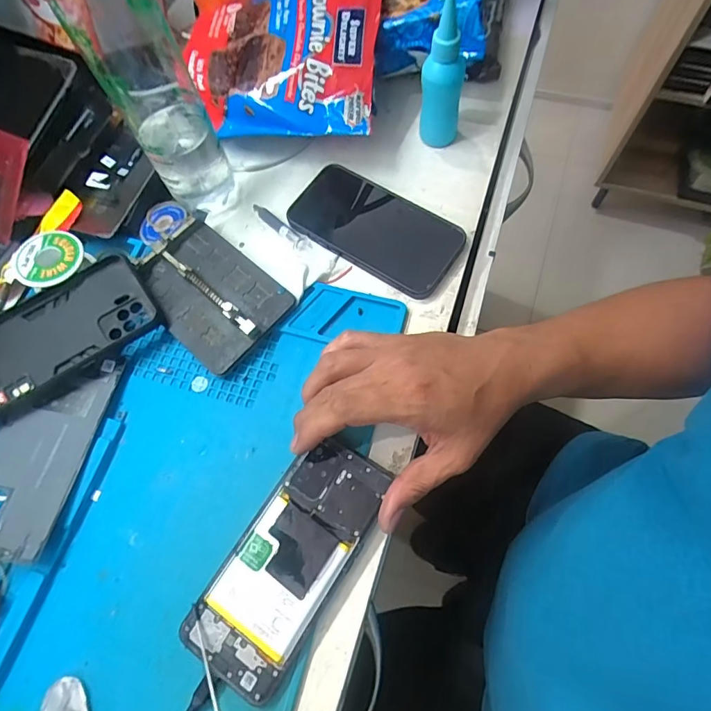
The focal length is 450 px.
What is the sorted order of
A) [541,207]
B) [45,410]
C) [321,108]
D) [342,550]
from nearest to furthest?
[342,550] → [45,410] → [321,108] → [541,207]

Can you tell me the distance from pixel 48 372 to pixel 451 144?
40.4 cm

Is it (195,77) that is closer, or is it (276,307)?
(276,307)

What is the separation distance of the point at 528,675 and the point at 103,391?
0.36 meters

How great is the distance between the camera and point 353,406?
0.28 metres

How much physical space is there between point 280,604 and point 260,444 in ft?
0.35

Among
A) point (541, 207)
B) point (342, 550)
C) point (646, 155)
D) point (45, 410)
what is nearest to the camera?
point (342, 550)

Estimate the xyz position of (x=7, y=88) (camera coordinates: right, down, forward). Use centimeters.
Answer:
(-36.8, -28.3, 48.2)

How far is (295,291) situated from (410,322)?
0.10m

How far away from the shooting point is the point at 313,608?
11.38 inches

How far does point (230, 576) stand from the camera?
0.987ft

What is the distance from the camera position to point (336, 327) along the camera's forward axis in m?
0.37

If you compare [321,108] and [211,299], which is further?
[321,108]

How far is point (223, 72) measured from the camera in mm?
424

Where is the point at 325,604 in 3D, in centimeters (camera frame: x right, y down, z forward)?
(-1.9, 16.1, 29.3)

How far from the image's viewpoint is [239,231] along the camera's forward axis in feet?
1.37

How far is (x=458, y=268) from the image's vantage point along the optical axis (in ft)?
1.25

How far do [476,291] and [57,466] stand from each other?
1.172ft

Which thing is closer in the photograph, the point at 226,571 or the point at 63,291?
the point at 226,571

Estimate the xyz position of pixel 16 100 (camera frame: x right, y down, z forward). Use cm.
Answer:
(-36.6, -27.6, 49.1)

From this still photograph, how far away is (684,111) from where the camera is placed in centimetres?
90.6

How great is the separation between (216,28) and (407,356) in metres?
0.40

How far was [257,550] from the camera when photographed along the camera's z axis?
305mm
